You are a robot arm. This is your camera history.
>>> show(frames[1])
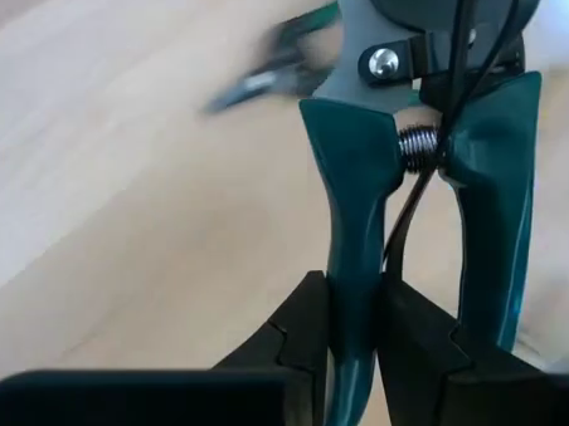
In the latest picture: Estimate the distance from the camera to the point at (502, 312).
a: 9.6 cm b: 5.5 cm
a

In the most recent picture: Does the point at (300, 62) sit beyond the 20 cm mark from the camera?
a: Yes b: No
a

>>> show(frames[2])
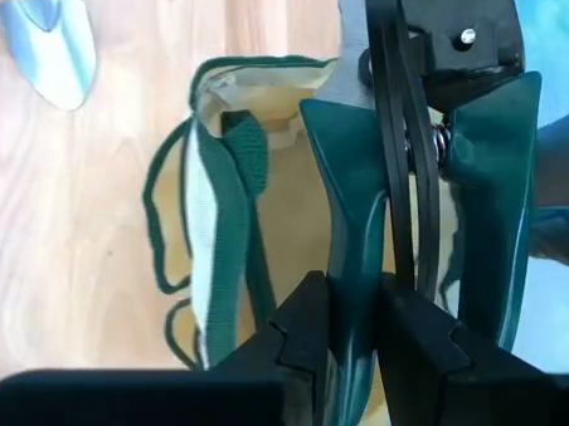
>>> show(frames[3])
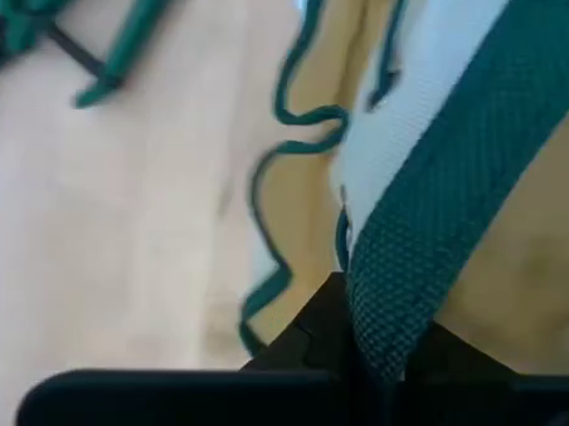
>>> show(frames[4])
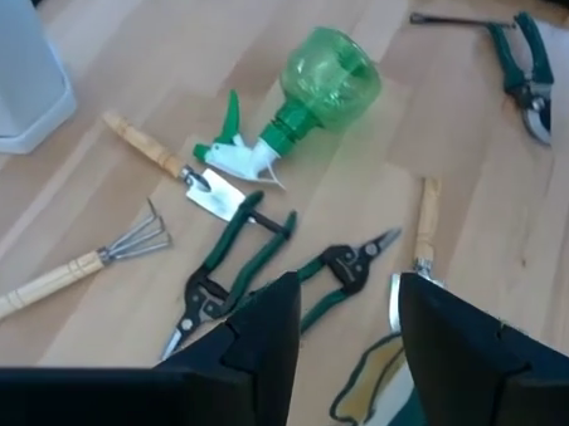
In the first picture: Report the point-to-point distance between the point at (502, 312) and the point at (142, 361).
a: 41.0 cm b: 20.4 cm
b

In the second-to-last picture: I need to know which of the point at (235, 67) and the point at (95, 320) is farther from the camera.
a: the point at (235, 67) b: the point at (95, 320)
b

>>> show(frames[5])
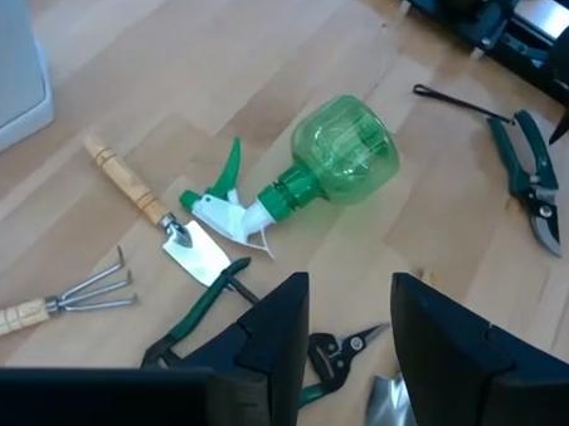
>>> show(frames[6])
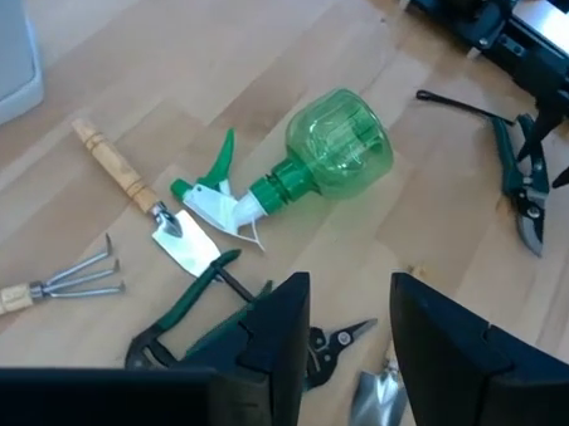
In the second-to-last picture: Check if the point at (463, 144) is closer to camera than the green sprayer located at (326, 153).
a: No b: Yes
a

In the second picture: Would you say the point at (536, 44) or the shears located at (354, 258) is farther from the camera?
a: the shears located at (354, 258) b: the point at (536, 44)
b

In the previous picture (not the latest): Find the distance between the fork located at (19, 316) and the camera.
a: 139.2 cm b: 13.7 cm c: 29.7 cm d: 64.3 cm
c

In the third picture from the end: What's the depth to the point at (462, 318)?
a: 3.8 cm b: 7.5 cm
b

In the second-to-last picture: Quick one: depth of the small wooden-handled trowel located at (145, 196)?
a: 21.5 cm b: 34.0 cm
b

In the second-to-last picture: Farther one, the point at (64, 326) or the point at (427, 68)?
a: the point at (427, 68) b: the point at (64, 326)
a

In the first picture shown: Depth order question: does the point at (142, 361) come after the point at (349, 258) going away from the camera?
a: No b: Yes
b

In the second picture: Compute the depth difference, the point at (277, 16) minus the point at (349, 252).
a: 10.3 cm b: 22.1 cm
b

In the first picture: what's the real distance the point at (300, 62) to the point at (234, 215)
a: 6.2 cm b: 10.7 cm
b

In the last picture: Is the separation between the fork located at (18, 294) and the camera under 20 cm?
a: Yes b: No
b

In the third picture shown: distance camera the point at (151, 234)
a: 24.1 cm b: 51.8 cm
a

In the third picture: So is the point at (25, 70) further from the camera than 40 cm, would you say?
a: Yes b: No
b

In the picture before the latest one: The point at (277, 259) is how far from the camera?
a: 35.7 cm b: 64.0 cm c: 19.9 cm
a

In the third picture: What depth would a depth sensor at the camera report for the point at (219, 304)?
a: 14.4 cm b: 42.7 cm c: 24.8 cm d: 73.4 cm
c

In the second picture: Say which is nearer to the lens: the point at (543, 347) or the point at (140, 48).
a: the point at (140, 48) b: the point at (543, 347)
a

